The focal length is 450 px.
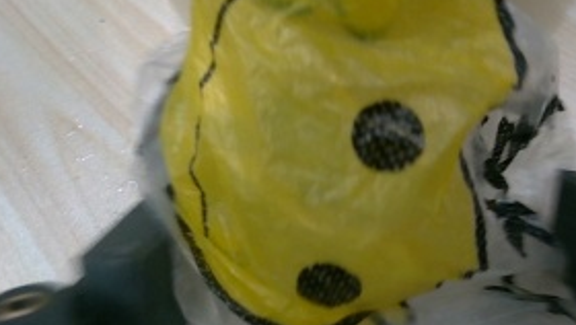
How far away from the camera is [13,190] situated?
13.3 centimetres

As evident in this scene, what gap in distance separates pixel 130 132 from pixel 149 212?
0.195ft

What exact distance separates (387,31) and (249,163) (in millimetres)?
27

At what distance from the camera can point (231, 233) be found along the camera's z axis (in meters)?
0.069

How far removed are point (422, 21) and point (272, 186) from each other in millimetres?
32

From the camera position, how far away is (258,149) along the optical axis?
0.064 meters

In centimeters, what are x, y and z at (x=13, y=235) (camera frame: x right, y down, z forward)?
(-7.2, 1.9, 12.7)

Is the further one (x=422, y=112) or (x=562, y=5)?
(x=562, y=5)

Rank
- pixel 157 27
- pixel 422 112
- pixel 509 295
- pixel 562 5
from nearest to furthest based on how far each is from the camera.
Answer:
pixel 422 112 → pixel 509 295 → pixel 562 5 → pixel 157 27

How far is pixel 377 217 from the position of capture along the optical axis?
0.062 m

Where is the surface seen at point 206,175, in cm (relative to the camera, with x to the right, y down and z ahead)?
(-1.2, 0.2, 6.9)

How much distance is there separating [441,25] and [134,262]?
0.178 ft

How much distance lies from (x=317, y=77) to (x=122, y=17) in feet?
0.384

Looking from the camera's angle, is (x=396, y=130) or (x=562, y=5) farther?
(x=562, y=5)

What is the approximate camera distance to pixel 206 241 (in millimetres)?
72

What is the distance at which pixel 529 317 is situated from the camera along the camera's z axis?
80 mm

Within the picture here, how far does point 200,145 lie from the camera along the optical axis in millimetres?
69

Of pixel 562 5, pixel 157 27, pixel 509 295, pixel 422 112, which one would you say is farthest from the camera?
pixel 157 27

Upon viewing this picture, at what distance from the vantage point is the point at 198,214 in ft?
0.237

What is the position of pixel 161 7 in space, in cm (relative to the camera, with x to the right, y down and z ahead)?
(-4.1, -5.1, 15.3)

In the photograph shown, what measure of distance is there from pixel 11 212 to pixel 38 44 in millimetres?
59

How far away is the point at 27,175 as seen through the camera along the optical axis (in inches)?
5.29

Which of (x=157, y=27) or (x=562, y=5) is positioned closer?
(x=562, y=5)
